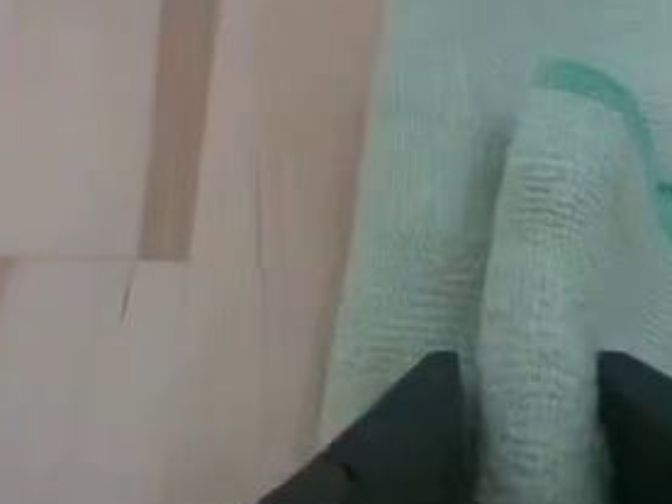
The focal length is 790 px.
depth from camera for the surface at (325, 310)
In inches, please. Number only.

5.4

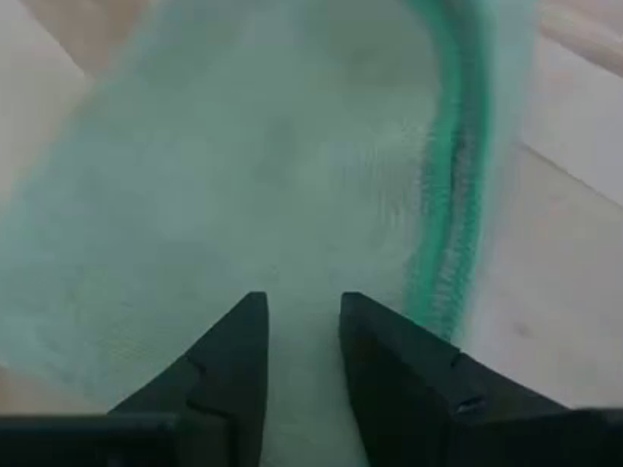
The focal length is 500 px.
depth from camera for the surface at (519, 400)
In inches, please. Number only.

2.6

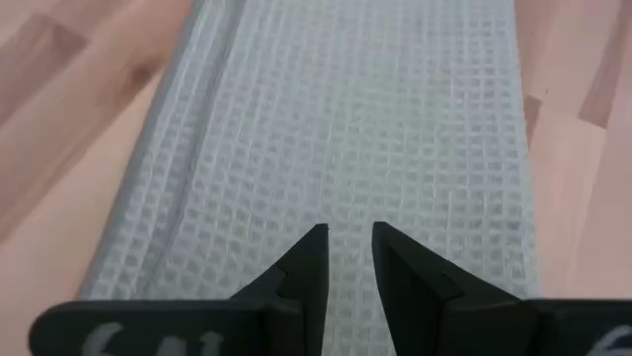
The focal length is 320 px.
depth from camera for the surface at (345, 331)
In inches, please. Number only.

5.0

